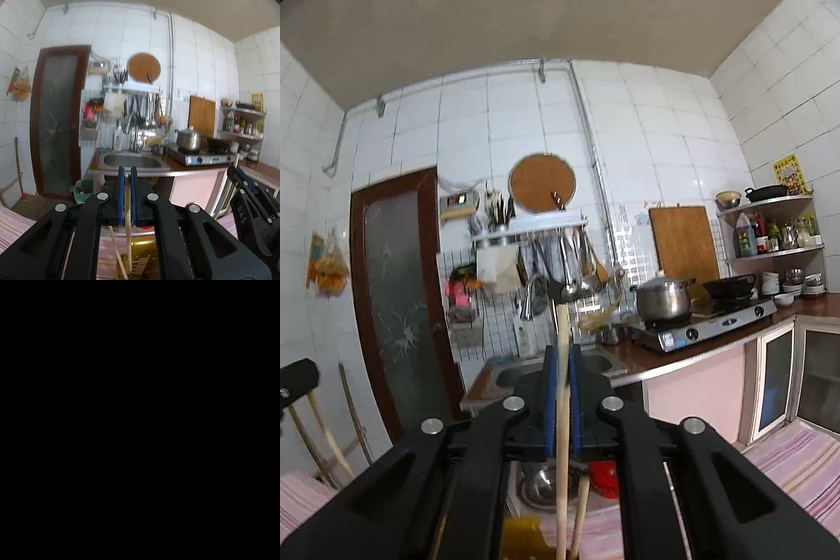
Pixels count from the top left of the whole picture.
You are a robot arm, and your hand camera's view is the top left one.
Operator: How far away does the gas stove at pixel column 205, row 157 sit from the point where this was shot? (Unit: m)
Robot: Approximately 1.078 m.
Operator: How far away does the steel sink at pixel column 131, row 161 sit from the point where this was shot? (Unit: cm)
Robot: Approximately 108.3 cm.
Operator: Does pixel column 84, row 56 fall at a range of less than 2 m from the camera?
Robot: Yes.
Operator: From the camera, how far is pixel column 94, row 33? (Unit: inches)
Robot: Approximately 44.0 in.
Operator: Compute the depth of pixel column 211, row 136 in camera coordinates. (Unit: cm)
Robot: Approximately 162.2 cm.
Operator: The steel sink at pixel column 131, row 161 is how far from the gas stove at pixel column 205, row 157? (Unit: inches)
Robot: Approximately 25.5 in.
